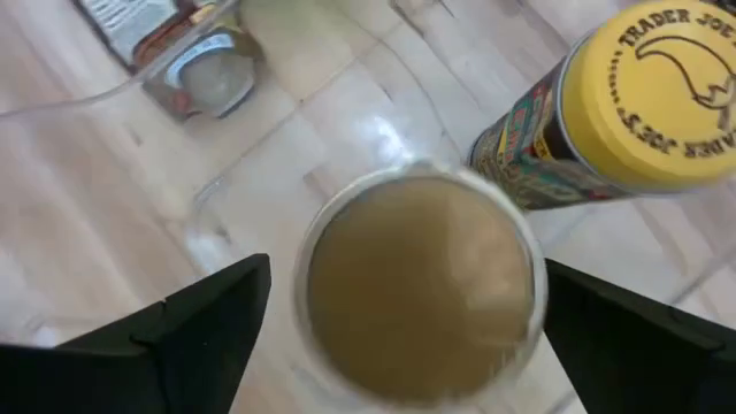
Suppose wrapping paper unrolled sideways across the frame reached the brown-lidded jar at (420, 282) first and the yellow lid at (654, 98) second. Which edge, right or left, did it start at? left
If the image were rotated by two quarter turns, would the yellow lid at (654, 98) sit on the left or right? left
